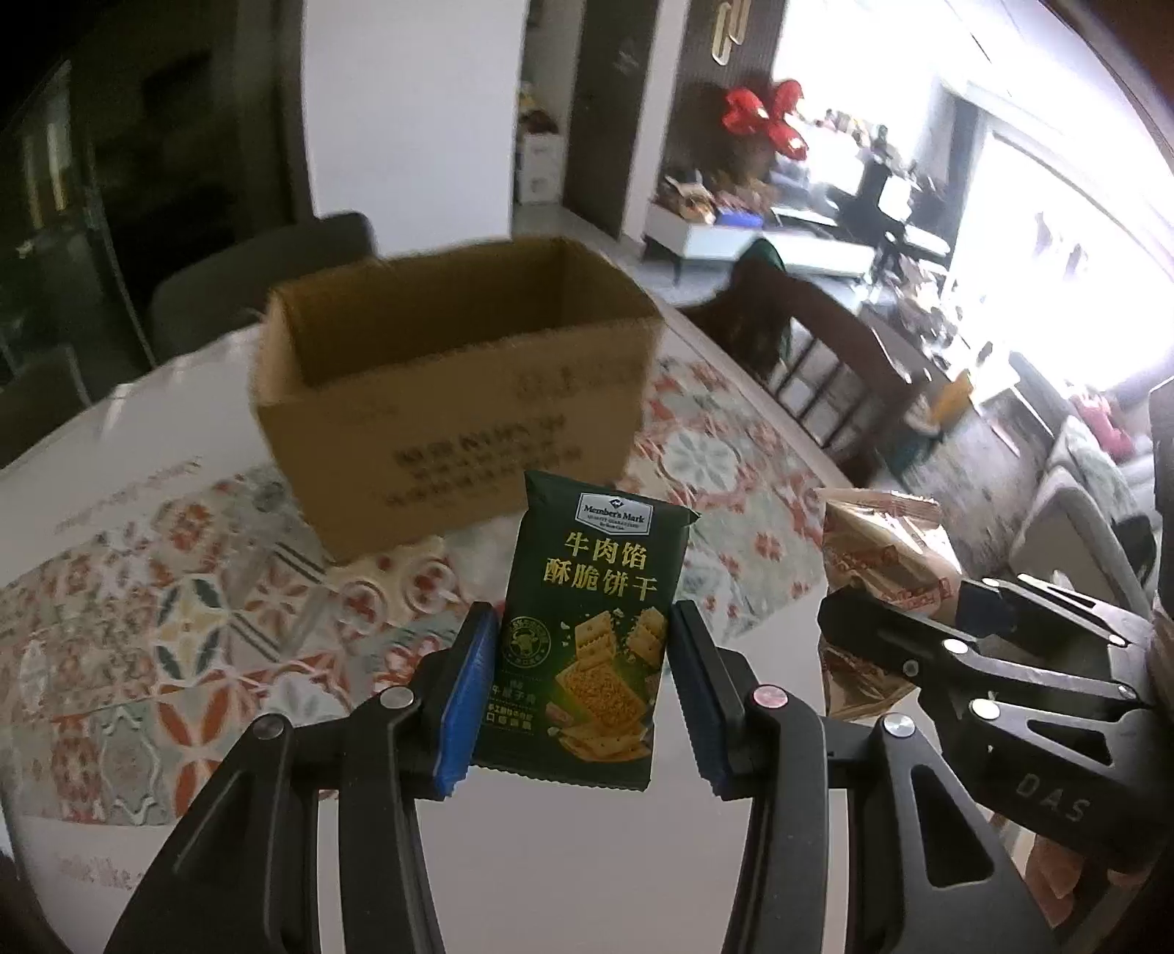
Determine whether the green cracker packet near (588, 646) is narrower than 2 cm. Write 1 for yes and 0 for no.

0

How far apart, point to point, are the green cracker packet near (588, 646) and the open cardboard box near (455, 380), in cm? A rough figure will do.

Approximately 15 cm.

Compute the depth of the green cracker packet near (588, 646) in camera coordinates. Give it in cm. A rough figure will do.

11 cm, roughly.

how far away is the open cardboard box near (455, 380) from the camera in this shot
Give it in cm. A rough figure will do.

21 cm, roughly.

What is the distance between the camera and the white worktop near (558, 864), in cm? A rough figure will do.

Somewhere near 19 cm.

